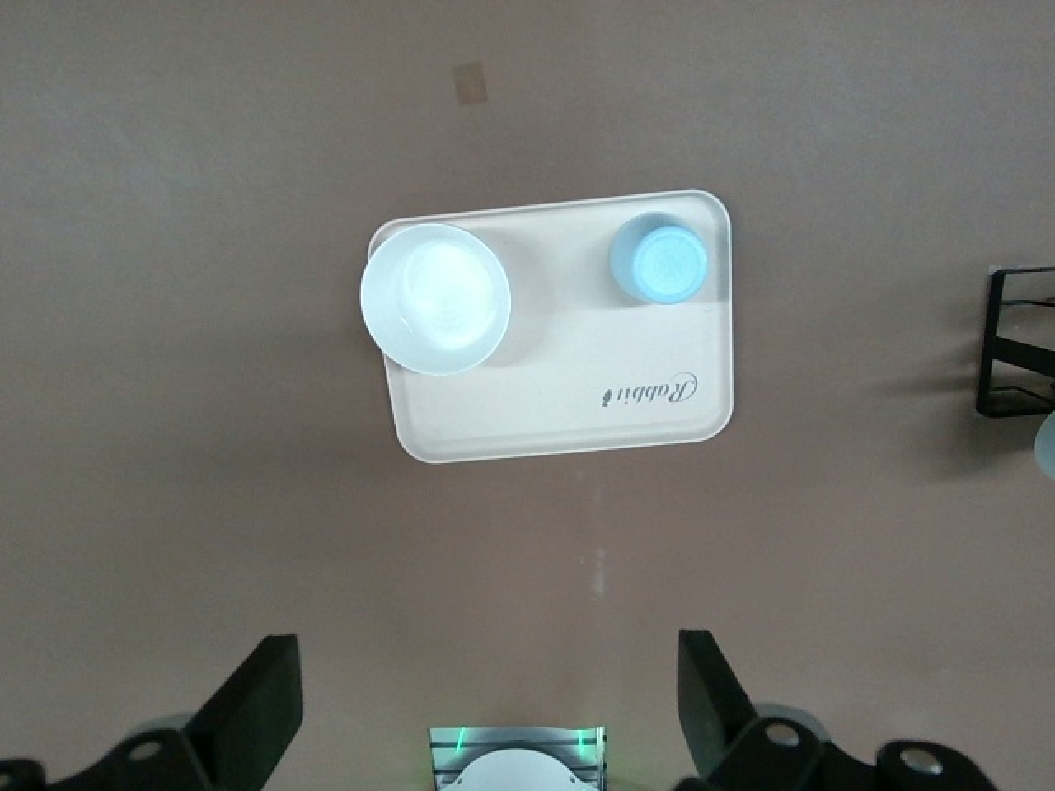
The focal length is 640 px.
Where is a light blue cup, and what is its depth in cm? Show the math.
Location: (656, 259)
Edges: (645, 300), (672, 218)
Apparent size = sqrt((672 - 645)^2 + (300 - 218)^2) = 86 px
Real size: about 6.0 cm
Depth = focal length * real size / apparent size = 640 * 6.0 / 86 = 44.7 cm
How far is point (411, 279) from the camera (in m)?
0.54
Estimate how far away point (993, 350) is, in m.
0.55
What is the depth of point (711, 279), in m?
0.55
